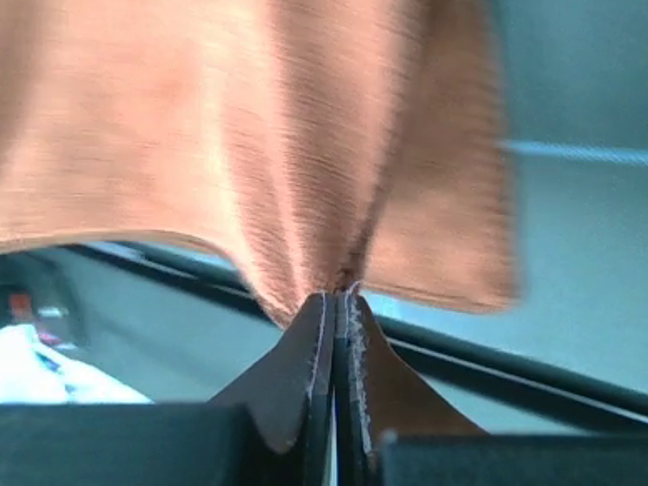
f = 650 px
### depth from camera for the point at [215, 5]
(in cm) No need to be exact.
21 centimetres

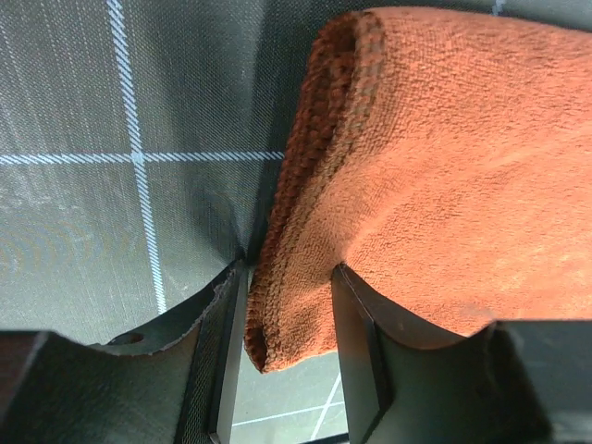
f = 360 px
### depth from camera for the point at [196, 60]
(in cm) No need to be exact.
10 centimetres

